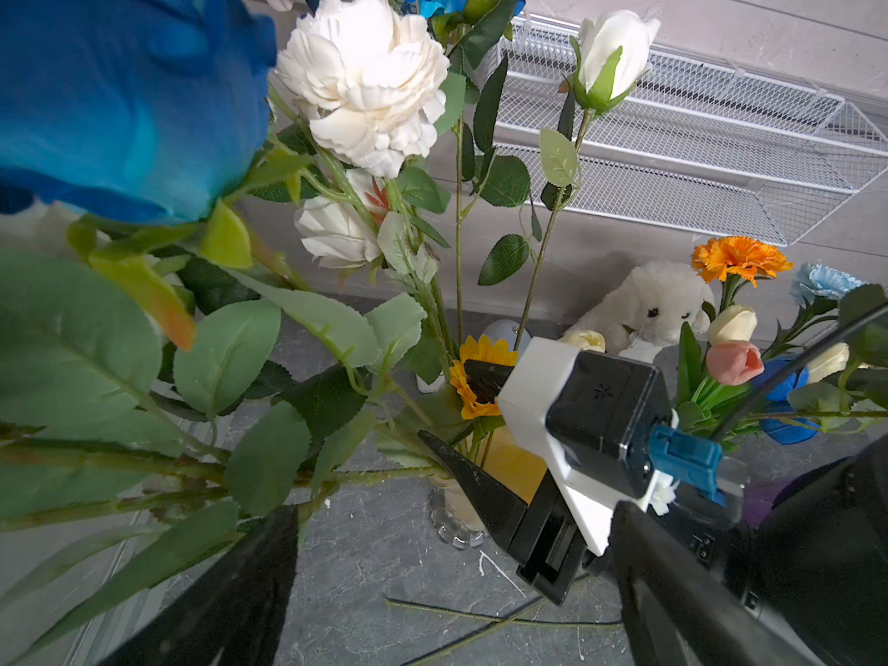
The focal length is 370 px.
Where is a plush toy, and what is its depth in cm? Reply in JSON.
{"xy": [649, 306], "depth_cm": 52.5}
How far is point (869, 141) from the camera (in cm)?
40.6
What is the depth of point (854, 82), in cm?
44.8
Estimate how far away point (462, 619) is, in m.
0.425
